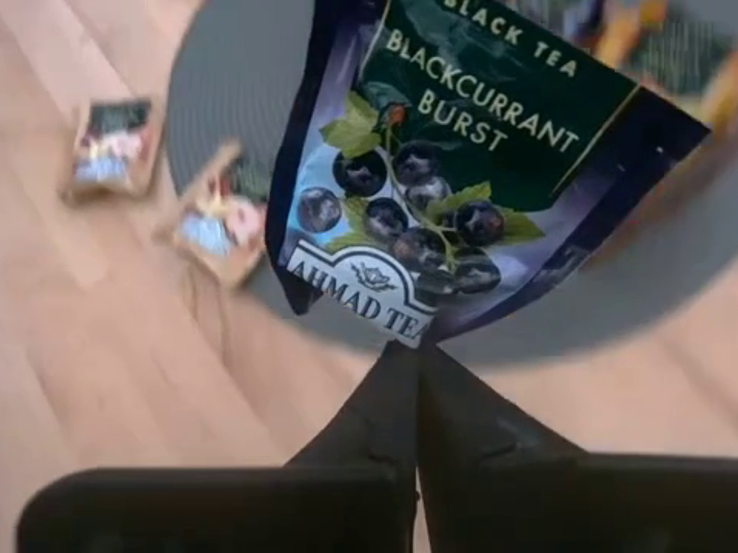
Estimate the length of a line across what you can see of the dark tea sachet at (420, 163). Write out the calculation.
Actual size ≈ 6.8 cm
Endpoints: (287, 130), (625, 216)
Apparent size = √((625 − 287)² + (216 − 130)²) = 349 px
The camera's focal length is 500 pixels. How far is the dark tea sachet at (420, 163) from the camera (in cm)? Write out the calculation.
Distance from the camera = focal length × actual size / apparent size = 500 × 6.8 / 349 = 9.7 cm
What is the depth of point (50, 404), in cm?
27.5
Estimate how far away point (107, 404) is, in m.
0.270
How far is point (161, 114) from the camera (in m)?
0.323
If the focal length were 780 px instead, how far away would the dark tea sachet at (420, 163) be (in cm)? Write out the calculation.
Distance from the camera = focal length × actual size / apparent size = 780 × 6.8 / 349 = 15.2 cm
